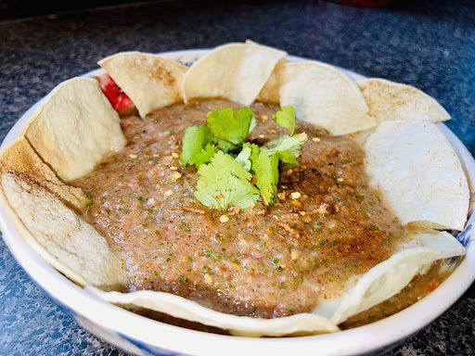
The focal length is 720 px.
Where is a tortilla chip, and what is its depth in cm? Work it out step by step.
Location: (216, 316)
Opposite edges: (86, 288), (337, 329)
Size in pixels = sqrt((337 - 86)^2 + (329 - 288)^2) = 254 px
Physical size ≈ 9.4 cm
Distance from the camera = focal length * physical size / size in pixels = 720 * 9.4 / 254 = 26.6 cm
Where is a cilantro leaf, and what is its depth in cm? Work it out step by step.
Location: (224, 184)
Opposite edges: (198, 170), (257, 199)
Size in pixels = sqrt((257 - 198)^2 + (199 - 170)^2) = 66 px
Physical size ≈ 3.0 cm
Distance from the camera = focal length * physical size / size in pixels = 720 * 3.0 / 66 = 32.7 cm
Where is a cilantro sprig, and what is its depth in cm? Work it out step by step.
Location: (238, 158)
Opposite edges: (183, 165), (306, 138)
Size in pixels = sqrt((306 - 183)^2 + (165 - 138)^2) = 126 px
Physical size ≈ 5.9 cm
Distance from the camera = focal length * physical size / size in pixels = 720 * 5.9 / 126 = 33.7 cm
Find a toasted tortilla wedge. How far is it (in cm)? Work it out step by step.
Location: (391, 275)
Opposite edges: (324, 316), (452, 236)
Size in pixels = sqrt((452 - 324)^2 + (316 - 236)^2) = 151 px
Physical size ≈ 5.9 cm
Distance from the camera = focal length * physical size / size in pixels = 720 * 5.9 / 151 = 28.1 cm
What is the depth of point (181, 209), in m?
0.33
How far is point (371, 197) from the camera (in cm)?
35.8
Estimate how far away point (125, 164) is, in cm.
36.5
